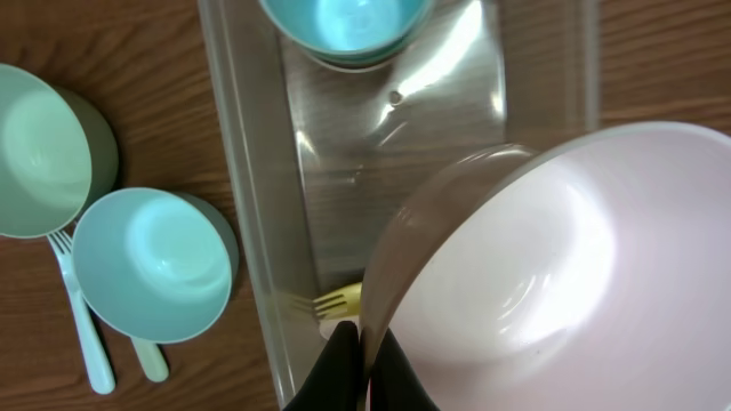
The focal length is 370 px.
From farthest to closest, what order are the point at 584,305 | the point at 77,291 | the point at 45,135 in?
the point at 77,291 → the point at 45,135 → the point at 584,305

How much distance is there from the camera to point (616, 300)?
129 mm

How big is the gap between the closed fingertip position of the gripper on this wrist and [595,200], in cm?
8.6

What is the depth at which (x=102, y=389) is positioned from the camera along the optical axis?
0.343 meters

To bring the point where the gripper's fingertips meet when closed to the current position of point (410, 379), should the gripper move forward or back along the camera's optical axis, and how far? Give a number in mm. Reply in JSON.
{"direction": "back", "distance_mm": 30}

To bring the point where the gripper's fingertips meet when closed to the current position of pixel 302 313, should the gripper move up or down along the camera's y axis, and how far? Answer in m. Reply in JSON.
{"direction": "down", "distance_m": 0.058}

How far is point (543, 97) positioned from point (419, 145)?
0.315ft

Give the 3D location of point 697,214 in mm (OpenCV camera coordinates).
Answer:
(101, 2, 112)

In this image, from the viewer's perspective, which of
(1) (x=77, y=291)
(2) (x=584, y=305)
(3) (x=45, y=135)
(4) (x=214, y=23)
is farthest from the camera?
(1) (x=77, y=291)

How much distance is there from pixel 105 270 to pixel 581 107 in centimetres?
38.6

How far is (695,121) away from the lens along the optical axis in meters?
0.268

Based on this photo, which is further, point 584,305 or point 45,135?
point 45,135

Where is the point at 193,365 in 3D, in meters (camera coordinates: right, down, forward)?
(-0.158, 0.145, 0.337)

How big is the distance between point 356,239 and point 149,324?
0.581ft

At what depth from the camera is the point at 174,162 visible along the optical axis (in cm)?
29.7

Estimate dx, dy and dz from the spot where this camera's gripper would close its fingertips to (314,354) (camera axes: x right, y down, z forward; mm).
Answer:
(-45, 96, 231)

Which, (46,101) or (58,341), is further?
(58,341)

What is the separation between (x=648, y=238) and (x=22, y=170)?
420mm

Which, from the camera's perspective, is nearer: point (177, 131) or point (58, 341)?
point (177, 131)

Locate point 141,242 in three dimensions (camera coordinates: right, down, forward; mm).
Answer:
(-190, 30, 310)

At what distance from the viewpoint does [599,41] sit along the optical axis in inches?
10.26

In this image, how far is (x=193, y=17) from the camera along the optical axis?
0.274 m

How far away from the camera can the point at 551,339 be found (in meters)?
0.133

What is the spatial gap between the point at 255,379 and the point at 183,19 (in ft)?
1.001

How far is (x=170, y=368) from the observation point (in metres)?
0.339

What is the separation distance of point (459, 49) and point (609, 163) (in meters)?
0.187

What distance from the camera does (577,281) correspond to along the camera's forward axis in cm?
12.8
